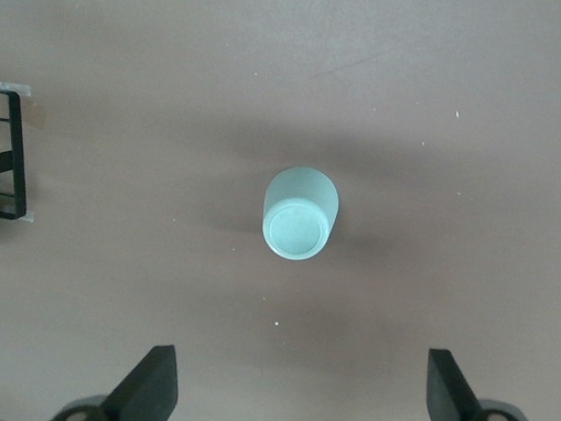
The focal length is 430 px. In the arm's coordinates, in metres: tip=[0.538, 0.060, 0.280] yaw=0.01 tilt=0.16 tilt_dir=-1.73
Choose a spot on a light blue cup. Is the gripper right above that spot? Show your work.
Light blue cup: at (301, 206)
Going straight down, the gripper lands at: (325, 205)
Gap right in the image: about -0.020 m
Gap up in the image: about 0.004 m
Image right, in the arm's axes = (cos(yaw), sin(yaw)) = (cos(0.01), sin(0.01)) = (1.000, 0.010)
Image up, in the arm's axes = (-sin(yaw), cos(yaw)) = (-0.010, 1.000)
Move = gap right * image right + gap up * image up = -0.020 * (1.000, 0.010) + 0.004 * (-0.010, 1.000) = (-0.020, 0.004) m
Target = tip + move = (0.538, 0.060) + (-0.020, 0.004) = (0.518, 0.064) m
Length of the move = sqrt((-0.020)^2 + 0.004^2) = 0.02040 m
Lined up (within 0.02 m)? 0.02040 >= 0.02, so no
